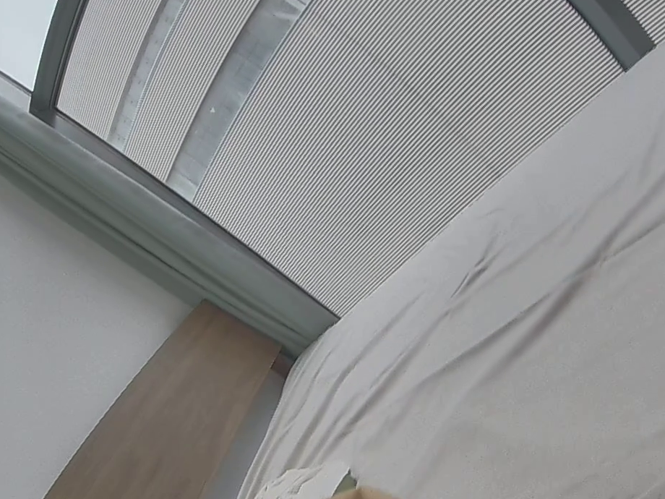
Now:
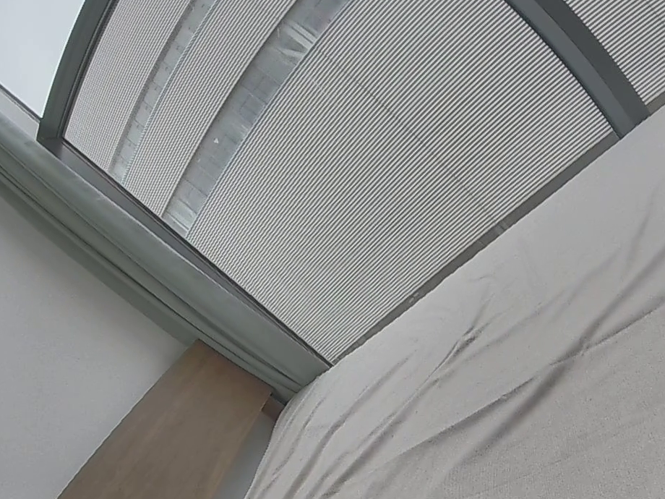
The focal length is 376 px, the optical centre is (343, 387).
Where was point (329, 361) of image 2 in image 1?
[338, 314]
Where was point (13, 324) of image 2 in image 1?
[16, 295]
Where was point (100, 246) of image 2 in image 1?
[100, 212]
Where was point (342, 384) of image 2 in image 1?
[352, 331]
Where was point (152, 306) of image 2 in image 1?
[156, 268]
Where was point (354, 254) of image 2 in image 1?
[358, 202]
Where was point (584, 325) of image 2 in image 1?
[599, 239]
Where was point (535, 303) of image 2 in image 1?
[547, 227]
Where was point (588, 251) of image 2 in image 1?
[599, 173]
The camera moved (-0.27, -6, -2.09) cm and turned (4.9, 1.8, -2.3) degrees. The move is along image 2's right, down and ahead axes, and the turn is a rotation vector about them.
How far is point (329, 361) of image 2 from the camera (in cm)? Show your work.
Match in image 1: (338, 314)
Lens distortion: small
Without the rotation = (338, 314) rotated by (-4.9, -1.8, 2.3) degrees = (329, 346)
Parallax in y = 346 − 361 = -15 px
Pixels from centre = 346 − 387 = -41 px
Depth = (focal length × move down − pixels from centre × move ahead) ÷ parallax = (376 × (-6) − (-41) × (-2.09)) ÷ (-15) = (-2256 − 85.69) ÷ (-15) = -2341.69 ÷ (-15) = 156.1 cm
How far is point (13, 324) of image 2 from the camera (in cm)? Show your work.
Match in image 1: (16, 295)
Lens distortion: too large to triangulate
Estimated depth ≈ 106.6 cm
